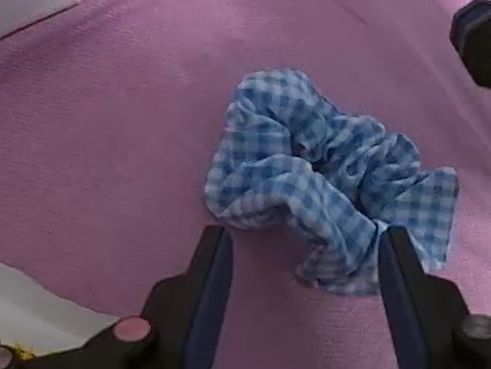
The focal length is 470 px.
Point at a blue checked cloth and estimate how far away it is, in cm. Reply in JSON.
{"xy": [295, 162], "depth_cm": 12.6}
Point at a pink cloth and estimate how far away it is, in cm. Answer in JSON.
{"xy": [63, 148], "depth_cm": 13.5}
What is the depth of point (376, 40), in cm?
20.1
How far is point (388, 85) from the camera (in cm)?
19.2
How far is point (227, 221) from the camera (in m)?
0.141
